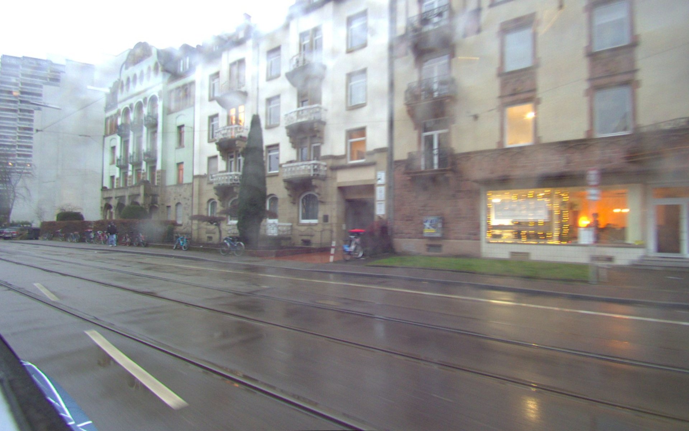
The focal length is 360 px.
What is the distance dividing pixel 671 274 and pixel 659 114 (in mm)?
6050

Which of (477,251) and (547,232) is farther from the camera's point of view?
(477,251)

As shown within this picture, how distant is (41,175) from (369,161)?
67.0 meters

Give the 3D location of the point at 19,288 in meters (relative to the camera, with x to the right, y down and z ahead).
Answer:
(-7.42, 1.66, 8.31)

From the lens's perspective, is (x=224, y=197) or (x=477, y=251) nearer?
(x=477, y=251)

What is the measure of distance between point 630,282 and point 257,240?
15.8 meters

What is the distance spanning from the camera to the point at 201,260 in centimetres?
1730

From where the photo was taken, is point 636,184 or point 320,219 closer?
point 636,184

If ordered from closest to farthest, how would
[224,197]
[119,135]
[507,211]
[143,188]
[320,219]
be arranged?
[507,211] < [320,219] < [224,197] < [143,188] < [119,135]

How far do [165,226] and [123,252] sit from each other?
8.47 metres

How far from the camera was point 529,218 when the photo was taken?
15.9 m

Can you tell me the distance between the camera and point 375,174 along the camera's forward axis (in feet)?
67.2

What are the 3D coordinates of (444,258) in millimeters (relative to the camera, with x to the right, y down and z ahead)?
(4548, 1855, 15394)

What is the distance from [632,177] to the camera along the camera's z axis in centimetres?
1387

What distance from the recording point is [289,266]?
48.1 ft

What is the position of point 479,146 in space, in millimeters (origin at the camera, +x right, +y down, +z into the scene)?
(6813, -3192, 17364)

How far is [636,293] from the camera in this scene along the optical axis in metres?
8.79

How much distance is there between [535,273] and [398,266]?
14.5ft

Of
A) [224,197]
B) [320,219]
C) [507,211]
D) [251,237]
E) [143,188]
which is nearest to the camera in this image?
[507,211]

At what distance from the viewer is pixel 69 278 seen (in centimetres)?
1026

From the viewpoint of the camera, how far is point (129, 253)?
21.0m

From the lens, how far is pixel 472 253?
1733 centimetres

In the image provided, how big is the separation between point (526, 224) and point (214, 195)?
2382 cm
